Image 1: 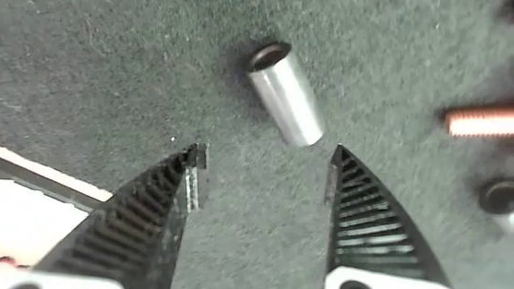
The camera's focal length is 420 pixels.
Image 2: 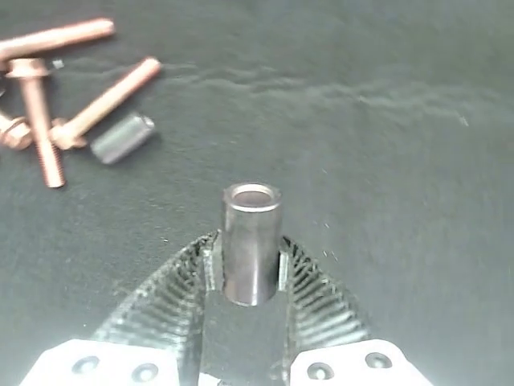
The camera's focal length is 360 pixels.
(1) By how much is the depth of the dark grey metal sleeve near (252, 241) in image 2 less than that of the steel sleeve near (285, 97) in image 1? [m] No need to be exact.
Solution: 0.04
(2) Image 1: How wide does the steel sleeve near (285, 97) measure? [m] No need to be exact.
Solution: 0.02
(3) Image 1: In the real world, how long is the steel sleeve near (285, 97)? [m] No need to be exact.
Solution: 0.04
